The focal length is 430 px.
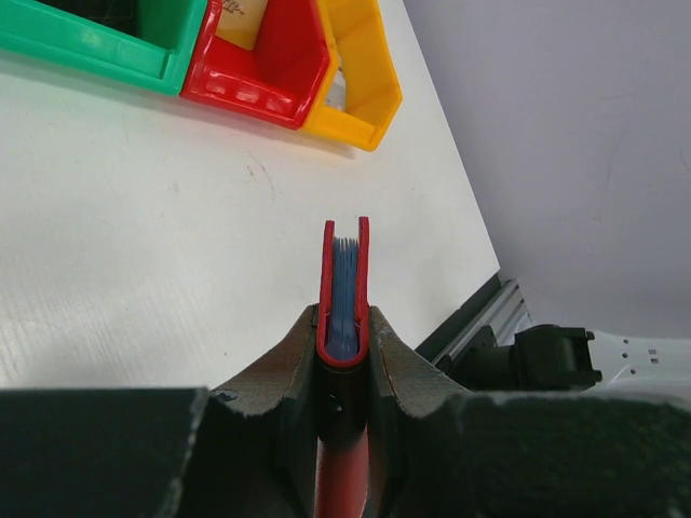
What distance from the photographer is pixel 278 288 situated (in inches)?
14.28

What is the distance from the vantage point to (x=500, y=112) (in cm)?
76.0

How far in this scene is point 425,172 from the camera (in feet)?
2.106

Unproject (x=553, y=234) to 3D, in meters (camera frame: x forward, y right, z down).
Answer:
(0.767, 0.373, -0.056)

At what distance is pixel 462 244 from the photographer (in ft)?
2.224

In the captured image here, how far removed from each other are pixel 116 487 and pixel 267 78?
421 mm

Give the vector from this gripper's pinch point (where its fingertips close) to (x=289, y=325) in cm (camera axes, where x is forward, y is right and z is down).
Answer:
(21.3, -4.8, 3.4)

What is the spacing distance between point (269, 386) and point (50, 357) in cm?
21.1

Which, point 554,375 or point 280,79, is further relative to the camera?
point 554,375

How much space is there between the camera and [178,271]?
297 millimetres

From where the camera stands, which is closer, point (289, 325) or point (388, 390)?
point (388, 390)

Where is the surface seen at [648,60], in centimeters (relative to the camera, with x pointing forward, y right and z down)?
(62.9, 45.0, -30.7)

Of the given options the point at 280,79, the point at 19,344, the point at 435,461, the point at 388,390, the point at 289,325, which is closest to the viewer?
the point at 435,461

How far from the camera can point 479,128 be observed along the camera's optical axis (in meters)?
0.785

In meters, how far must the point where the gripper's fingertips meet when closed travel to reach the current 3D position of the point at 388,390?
0.073

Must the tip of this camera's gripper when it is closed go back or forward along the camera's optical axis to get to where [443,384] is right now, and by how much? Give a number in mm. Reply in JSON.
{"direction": "back", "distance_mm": 69}

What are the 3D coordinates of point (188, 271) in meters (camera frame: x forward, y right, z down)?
(0.303, -0.114, 0.004)

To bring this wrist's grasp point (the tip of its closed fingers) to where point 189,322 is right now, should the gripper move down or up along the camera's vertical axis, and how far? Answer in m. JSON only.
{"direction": "down", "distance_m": 0.022}

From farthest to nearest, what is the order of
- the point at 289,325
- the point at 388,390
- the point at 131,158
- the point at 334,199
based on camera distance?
the point at 334,199
the point at 289,325
the point at 131,158
the point at 388,390

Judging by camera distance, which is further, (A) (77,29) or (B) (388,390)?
(A) (77,29)

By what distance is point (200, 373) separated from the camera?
29.0 cm

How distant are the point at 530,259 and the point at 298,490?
813 mm

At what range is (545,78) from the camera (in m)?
0.708

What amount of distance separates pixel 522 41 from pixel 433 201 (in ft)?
1.109

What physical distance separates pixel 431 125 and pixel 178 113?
1.567ft

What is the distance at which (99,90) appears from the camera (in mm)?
286

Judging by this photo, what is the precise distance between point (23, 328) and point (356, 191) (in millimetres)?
344
